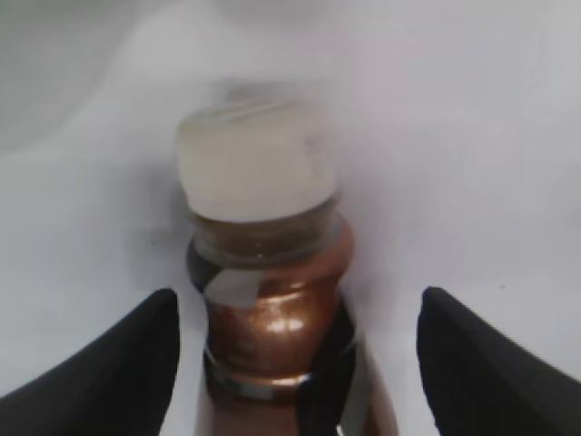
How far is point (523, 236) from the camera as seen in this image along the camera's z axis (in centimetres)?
13.3

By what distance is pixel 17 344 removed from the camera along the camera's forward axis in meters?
0.147

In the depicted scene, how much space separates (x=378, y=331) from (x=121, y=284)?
83 millimetres

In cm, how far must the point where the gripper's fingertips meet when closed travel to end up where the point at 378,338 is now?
4.1

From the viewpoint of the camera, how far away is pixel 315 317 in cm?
9.1

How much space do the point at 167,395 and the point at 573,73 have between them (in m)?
0.129

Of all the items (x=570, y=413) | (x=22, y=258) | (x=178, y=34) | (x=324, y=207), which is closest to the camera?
(x=570, y=413)

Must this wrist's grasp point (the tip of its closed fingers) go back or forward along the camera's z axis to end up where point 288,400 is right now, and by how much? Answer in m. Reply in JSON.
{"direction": "back", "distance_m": 0.026}

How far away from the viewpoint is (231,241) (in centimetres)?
8.5

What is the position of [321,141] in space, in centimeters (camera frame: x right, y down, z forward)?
(0.6, -1.1, 8.3)

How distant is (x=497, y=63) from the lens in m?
0.113

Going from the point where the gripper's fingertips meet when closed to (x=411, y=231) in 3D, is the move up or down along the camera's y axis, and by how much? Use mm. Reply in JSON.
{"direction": "up", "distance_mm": 23}

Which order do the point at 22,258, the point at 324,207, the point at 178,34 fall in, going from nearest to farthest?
the point at 324,207
the point at 178,34
the point at 22,258

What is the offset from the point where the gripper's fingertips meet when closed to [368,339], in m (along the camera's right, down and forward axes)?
(0.023, 0.013, 0.028)

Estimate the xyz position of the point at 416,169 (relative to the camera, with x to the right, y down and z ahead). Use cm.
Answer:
(3.5, -0.9, 12.4)

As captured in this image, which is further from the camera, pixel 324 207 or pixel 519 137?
pixel 519 137

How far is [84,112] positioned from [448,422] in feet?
0.379

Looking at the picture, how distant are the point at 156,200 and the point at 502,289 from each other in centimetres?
10.9

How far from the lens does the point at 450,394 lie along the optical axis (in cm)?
9.9

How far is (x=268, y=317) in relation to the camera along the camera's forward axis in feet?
0.290

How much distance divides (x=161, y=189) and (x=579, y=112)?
11.4 cm

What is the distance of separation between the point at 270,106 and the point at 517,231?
0.090m

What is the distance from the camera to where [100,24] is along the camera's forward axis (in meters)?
0.108

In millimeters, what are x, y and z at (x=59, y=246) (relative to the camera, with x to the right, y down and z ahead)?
(-68, 13, 132)

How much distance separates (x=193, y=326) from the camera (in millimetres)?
145

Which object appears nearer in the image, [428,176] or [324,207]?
[324,207]
